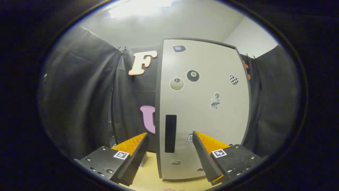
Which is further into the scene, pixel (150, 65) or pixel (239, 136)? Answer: pixel (150, 65)
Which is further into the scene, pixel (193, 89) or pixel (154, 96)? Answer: pixel (154, 96)
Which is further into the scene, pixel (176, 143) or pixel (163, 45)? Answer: pixel (163, 45)
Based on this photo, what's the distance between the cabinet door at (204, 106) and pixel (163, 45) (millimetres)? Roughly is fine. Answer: 330
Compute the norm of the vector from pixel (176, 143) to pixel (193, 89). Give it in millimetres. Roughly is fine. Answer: 212
